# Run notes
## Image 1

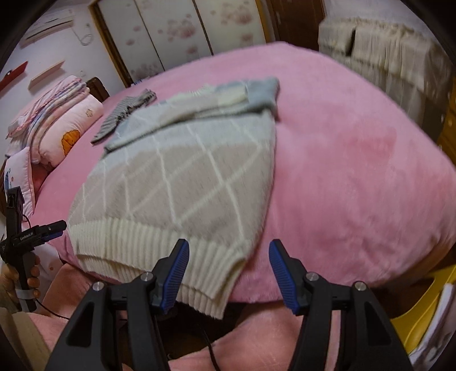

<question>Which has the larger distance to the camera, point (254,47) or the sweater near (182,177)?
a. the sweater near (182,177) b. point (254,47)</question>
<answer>b. point (254,47)</answer>
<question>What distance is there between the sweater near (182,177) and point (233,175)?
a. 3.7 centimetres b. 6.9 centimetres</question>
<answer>b. 6.9 centimetres</answer>
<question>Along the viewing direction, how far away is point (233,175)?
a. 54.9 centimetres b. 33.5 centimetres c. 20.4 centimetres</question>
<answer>c. 20.4 centimetres</answer>
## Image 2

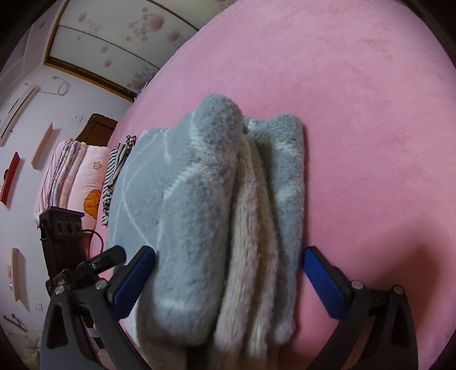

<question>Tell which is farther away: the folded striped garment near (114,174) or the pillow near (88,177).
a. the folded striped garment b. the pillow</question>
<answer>b. the pillow</answer>
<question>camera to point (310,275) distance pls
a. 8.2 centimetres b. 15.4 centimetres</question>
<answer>a. 8.2 centimetres</answer>
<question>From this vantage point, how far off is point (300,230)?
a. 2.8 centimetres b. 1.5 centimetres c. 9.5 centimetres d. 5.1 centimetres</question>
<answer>c. 9.5 centimetres</answer>
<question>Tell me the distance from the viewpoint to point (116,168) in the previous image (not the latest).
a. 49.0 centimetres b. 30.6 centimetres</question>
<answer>b. 30.6 centimetres</answer>
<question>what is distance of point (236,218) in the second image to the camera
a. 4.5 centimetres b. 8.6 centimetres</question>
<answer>b. 8.6 centimetres</answer>
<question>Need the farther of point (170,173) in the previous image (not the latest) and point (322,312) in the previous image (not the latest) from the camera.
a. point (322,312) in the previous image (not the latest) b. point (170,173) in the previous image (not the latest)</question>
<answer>b. point (170,173) in the previous image (not the latest)</answer>
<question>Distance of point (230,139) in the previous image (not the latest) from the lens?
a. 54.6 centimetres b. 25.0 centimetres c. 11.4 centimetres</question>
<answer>b. 25.0 centimetres</answer>
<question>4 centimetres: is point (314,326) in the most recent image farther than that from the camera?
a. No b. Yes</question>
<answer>b. Yes</answer>
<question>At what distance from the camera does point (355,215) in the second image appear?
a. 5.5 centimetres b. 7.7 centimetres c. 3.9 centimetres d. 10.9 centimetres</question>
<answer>b. 7.7 centimetres</answer>
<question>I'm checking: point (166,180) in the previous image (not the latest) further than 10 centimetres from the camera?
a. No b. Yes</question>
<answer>b. Yes</answer>
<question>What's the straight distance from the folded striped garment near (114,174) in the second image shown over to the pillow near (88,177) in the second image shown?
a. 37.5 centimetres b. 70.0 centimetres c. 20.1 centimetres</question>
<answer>b. 70.0 centimetres</answer>
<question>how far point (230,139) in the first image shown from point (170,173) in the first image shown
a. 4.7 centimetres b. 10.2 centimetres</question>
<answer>b. 10.2 centimetres</answer>
